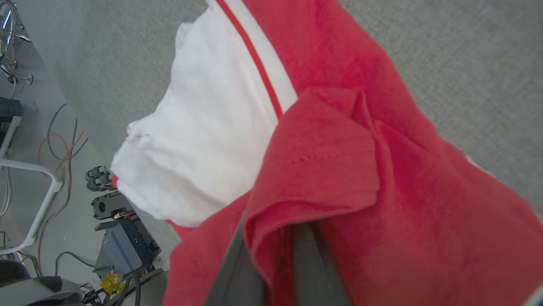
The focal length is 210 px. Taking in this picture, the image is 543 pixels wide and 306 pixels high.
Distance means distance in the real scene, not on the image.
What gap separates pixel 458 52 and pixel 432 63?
11 mm

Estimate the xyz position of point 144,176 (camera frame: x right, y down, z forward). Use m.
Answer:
(-0.075, 0.015, 0.124)

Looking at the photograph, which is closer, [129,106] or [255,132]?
[255,132]

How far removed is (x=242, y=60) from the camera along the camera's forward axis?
0.357 feet

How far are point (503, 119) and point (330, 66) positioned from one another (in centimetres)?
7.5

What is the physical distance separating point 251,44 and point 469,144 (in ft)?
0.360

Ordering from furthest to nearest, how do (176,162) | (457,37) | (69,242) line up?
(69,242)
(176,162)
(457,37)

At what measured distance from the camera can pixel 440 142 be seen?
87 mm

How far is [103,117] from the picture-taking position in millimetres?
190

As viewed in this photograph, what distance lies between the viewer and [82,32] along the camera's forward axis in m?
0.196

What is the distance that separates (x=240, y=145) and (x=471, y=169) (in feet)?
0.345

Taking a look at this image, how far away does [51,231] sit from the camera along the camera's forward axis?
1101mm

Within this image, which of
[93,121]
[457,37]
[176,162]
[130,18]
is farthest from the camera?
[93,121]

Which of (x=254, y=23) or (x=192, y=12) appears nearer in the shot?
(x=254, y=23)

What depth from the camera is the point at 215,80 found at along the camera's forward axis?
0.373 feet

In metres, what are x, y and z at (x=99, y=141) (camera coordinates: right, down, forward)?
(-0.165, -0.010, 0.198)

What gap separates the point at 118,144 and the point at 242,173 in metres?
0.137

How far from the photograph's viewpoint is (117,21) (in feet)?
0.557

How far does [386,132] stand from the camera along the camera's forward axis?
0.090 metres

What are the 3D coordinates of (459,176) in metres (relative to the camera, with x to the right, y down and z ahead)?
(0.077, 0.010, 0.082)

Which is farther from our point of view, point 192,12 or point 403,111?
point 192,12

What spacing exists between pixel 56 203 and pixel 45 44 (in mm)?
1274

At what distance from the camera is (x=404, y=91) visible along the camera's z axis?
0.288ft
